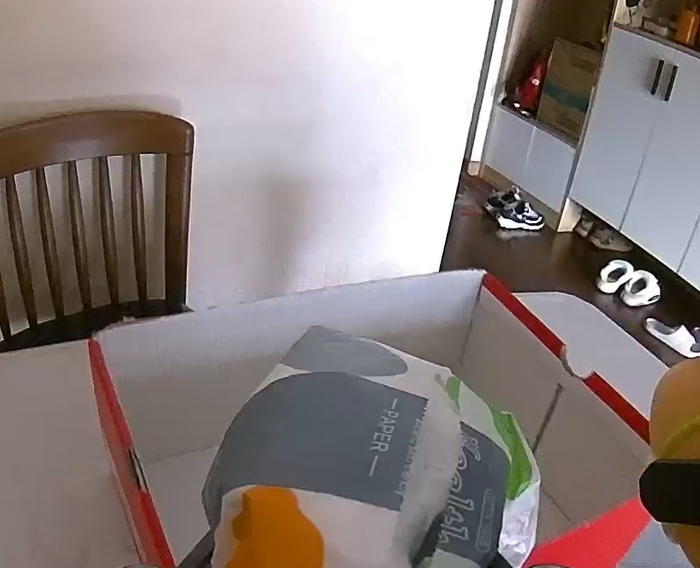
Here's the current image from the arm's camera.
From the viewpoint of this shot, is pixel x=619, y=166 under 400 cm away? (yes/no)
yes

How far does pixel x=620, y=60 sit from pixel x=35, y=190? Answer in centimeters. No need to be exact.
roughly 221 cm

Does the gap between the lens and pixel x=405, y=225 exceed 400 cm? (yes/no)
no

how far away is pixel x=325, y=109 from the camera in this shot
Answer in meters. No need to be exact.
1.19 m from the camera.

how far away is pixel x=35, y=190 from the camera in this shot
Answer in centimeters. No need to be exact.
I'd estimate 97 cm.

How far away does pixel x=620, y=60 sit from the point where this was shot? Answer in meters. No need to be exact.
Roughly 2.31 m from the viewpoint.

